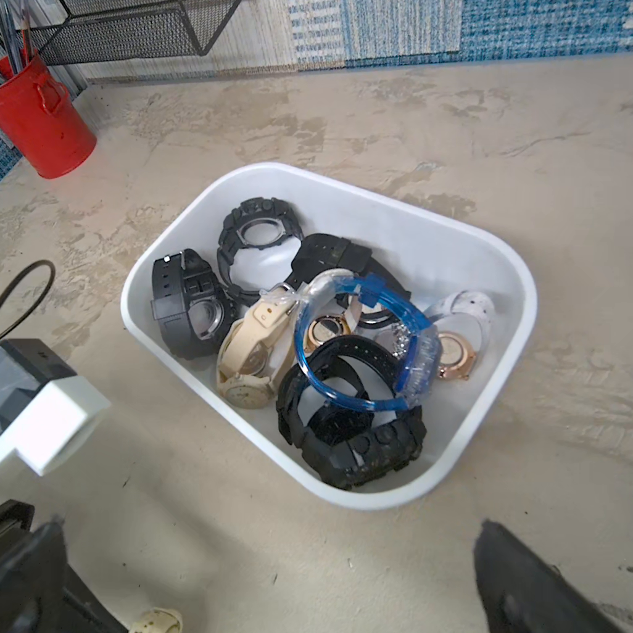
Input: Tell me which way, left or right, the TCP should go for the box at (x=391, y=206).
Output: Right.
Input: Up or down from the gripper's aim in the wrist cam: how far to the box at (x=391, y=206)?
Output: Up 2.7 cm.
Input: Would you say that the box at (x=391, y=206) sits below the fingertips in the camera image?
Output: No.
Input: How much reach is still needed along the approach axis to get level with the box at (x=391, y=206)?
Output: 21.0 cm.
